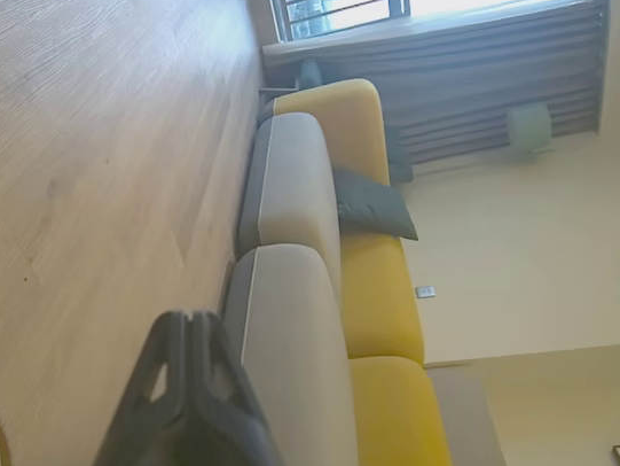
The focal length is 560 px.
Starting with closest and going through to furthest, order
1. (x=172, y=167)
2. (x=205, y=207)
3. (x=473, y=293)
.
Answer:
1. (x=172, y=167)
2. (x=205, y=207)
3. (x=473, y=293)

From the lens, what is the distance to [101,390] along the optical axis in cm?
95.2

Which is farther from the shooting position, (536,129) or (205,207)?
(536,129)

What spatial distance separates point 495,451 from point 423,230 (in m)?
1.592

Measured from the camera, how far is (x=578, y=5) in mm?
3964

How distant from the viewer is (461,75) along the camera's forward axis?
416.0 cm

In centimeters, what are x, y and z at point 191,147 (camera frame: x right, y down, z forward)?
(-39.0, -28.2, 181.1)

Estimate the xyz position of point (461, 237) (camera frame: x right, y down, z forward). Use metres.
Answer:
(0.867, 0.027, 3.543)

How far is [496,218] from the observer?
12.015 feet

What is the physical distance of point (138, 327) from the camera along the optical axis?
1.159 metres

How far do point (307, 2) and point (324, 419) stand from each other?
3.522 metres

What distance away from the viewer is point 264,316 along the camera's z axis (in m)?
1.704

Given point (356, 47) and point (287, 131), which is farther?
point (356, 47)

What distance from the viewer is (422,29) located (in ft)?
13.144

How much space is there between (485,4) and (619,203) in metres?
1.772

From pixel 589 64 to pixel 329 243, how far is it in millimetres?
2814

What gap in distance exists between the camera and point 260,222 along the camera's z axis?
7.130 ft

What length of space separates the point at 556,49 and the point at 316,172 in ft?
7.948

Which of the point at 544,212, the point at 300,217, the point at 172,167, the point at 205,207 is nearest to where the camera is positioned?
the point at 172,167

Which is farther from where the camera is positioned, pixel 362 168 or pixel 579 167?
pixel 579 167

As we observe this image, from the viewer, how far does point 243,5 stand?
342.4 cm

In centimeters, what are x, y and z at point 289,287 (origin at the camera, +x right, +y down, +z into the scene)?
(-7.3, 17.5, 181.8)

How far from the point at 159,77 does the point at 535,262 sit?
2.402 meters
